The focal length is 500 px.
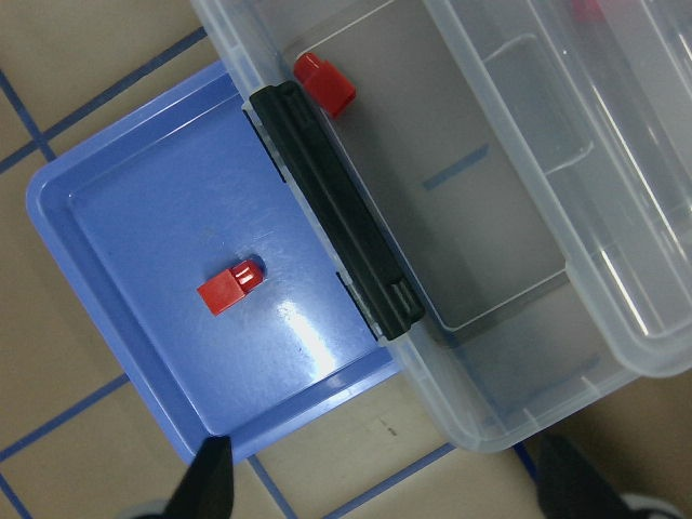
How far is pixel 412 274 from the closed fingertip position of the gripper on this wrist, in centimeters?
33.8

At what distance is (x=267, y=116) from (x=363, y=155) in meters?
0.183

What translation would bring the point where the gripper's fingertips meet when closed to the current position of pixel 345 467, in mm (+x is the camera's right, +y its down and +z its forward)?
(-17, 157, 355)

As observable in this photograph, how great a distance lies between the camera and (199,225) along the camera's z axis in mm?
493

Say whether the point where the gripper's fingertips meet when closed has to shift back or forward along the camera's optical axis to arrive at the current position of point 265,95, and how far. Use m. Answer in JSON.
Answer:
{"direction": "forward", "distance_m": 0.150}

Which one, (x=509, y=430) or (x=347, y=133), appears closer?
(x=509, y=430)

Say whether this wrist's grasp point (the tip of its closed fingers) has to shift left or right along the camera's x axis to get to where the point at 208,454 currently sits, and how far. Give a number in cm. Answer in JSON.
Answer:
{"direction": "left", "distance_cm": 4.9}

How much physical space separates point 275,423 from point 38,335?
0.257 meters

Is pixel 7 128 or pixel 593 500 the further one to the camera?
pixel 7 128

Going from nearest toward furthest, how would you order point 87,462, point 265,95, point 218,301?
point 265,95 < point 218,301 < point 87,462

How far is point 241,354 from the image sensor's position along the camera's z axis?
50.5 centimetres

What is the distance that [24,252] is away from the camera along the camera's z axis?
0.498m

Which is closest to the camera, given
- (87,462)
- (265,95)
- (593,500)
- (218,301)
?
(593,500)

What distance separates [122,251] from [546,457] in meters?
0.460

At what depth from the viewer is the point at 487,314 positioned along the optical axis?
1.629ft

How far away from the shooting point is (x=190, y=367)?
0.507m

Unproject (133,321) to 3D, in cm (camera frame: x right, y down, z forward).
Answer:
(-21.6, 6.3, 49.8)

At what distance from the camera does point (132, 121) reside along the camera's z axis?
458 millimetres

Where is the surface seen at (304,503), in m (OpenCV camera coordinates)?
(-0.048, 0.254, 0.519)

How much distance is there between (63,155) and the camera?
465mm

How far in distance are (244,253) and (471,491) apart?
337 millimetres

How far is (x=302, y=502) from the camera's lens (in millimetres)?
519

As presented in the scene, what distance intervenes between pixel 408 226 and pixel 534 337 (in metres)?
0.169

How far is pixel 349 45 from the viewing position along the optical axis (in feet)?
1.559

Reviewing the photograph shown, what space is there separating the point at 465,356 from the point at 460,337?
0.78 inches

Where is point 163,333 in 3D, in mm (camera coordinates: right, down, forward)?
(-188, 75, 504)

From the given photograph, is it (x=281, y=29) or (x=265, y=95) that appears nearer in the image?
(x=265, y=95)
